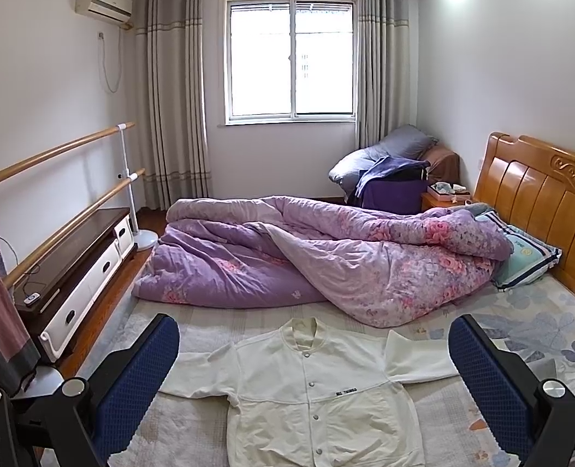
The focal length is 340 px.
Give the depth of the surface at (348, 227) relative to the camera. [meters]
roughly 1.49 meters
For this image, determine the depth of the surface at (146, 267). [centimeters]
roughly 135 centimeters
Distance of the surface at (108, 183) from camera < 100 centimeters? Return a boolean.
false
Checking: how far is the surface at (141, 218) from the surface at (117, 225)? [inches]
roughly 37 inches
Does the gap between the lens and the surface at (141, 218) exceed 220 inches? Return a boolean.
false
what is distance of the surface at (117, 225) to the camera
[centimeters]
roughly 225 centimeters
